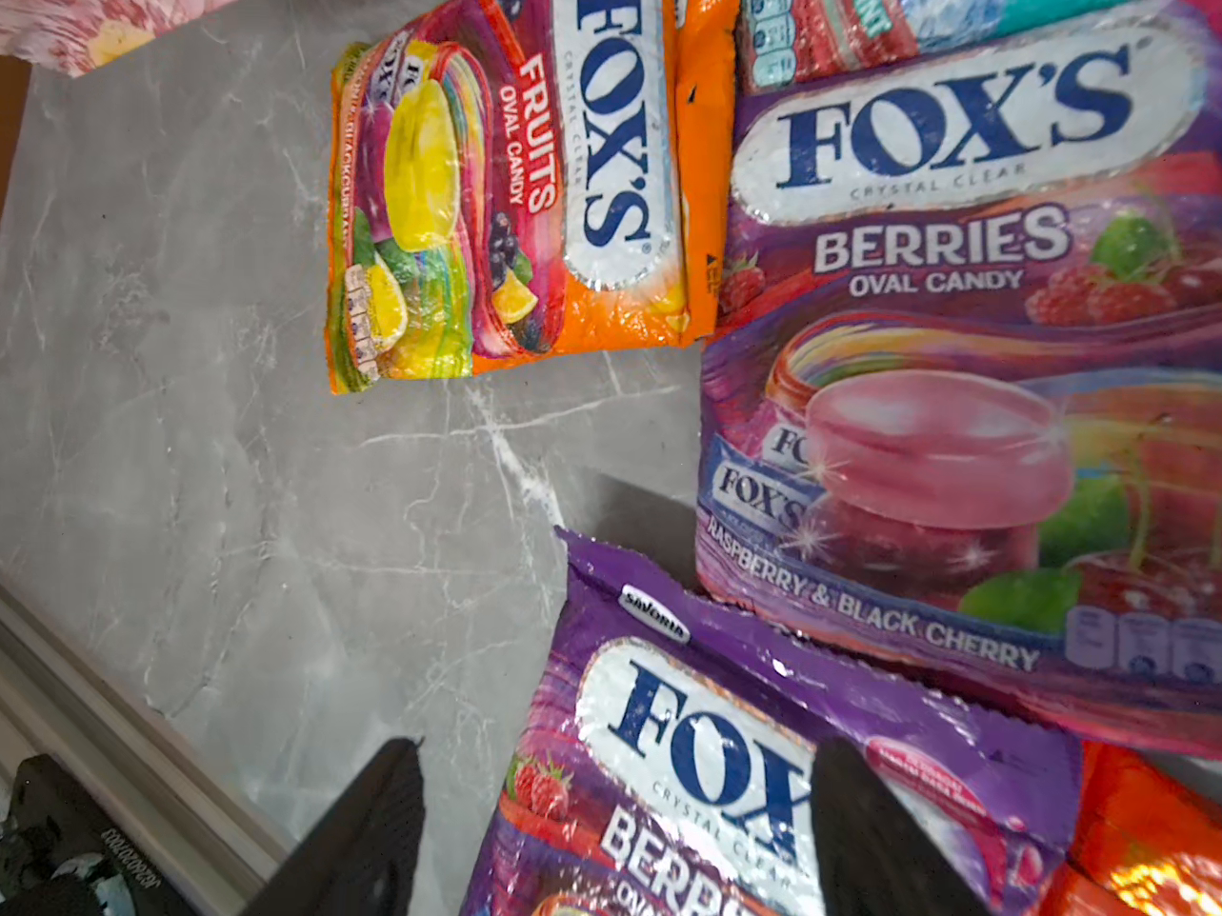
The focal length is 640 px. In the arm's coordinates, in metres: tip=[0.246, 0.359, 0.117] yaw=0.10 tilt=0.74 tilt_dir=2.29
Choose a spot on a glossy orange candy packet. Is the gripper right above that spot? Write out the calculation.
Glossy orange candy packet: at (1177, 908)
Going straight down, the gripper lands at: (754, 646)
Offset right in the image ≈ 0.083 m
Offset up in the image ≈ -0.042 m
Image right, in the arm's axes = (cos(yaw), sin(yaw)) = (cos(0.10), sin(0.10)) = (0.995, 0.100)
Image up, in the arm's axes = (-sin(yaw), cos(yaw)) = (-0.100, 0.995)
Move = offset right × image right + offset up × image up = 0.083 × (0.995, 0.100) + (-0.042) × (-0.100, 0.995) = (0.087, -0.033) m
Target = tip + move = (0.246, 0.359) + (0.087, -0.033) = (0.333, 0.326) m
Length of the move = √(0.087² + (-0.033)²) = 0.093 m
Lined up (within 0.02 m)? 0.093 ≥ 0.02, so no
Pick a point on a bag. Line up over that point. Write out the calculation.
Bag: at (530, 170)
Going straight down, the gripper lands at: (754, 646)
Offset right in the image ≈ -0.063 m
Offset up in the image ≈ 0.131 m
Image right, in the arm's axes = (cos(yaw), sin(yaw)) = (cos(0.10), sin(0.10)) = (0.995, 0.100)
Image up, in the arm's axes = (-sin(yaw), cos(yaw)) = (-0.100, 0.995)
Move = offset right × image right + offset up × image up = -0.063 × (0.995, 0.100) + 0.131 × (-0.100, 0.995) = (-0.076, 0.124) m
Target = tip + move = (0.246, 0.359) + (-0.076, 0.124) = (0.170, 0.483) m
Length of the move = √((-0.076)² + 0.124²) = 0.145 m
Lined up before the move (within 0.02 m)? 0.145 ≥ 0.02, so no
